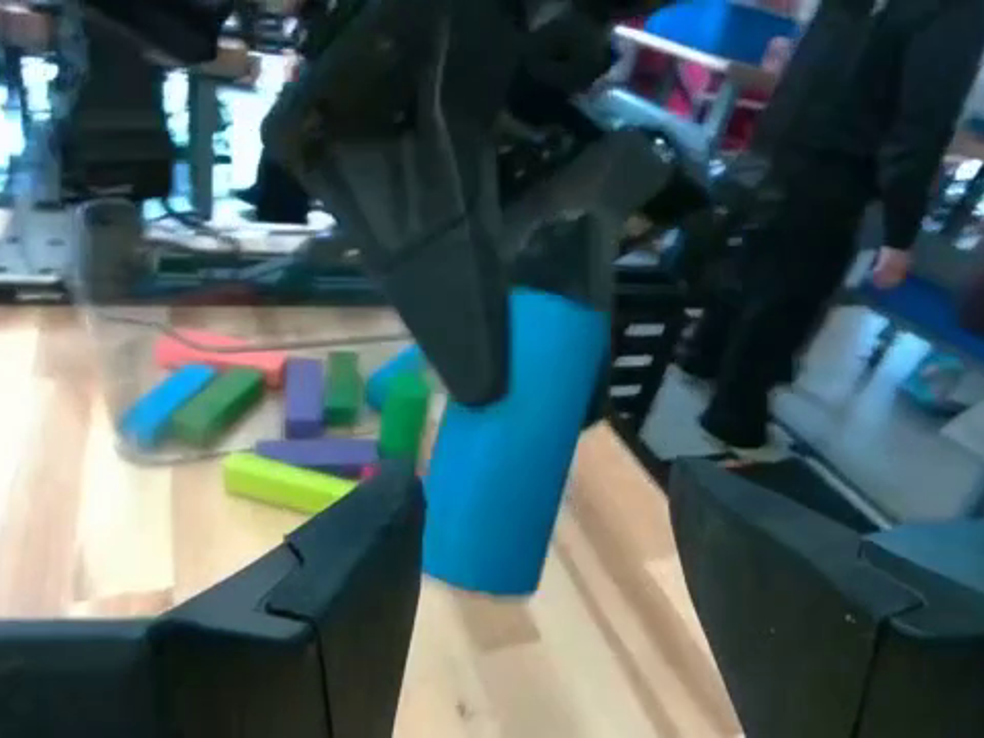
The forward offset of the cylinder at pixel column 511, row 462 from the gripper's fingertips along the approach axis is 2.0 centimetres.
